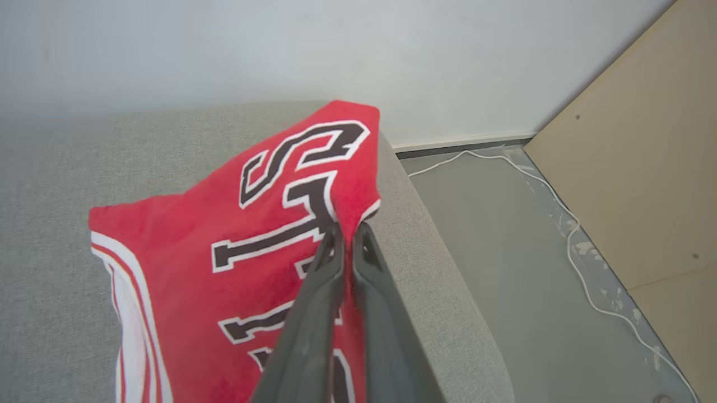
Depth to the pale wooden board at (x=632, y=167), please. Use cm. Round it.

67

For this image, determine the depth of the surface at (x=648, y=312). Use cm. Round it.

70

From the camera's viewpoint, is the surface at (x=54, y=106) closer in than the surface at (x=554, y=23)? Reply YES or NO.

YES

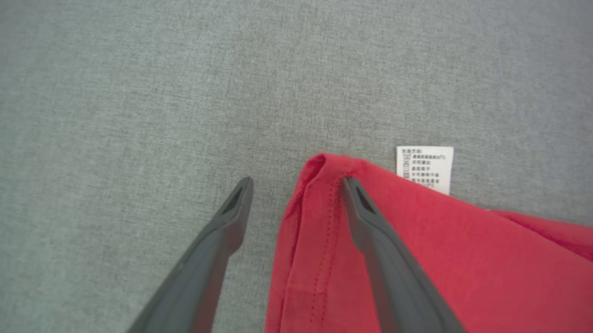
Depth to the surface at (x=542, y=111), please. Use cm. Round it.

11

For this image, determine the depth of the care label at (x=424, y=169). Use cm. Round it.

10

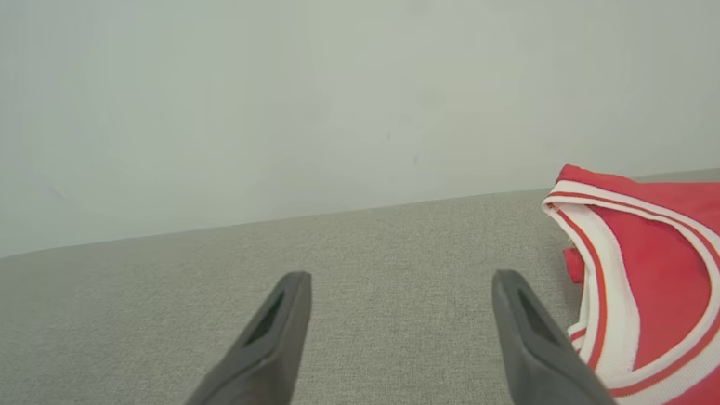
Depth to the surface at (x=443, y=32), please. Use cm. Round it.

55

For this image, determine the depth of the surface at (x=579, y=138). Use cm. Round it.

57

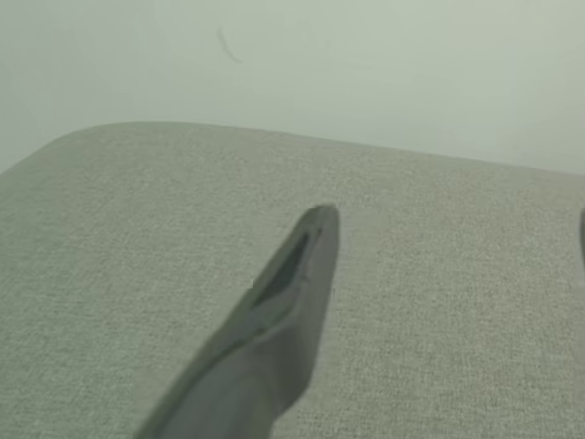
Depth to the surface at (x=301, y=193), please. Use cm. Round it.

43

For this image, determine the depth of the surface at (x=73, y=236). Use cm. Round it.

40

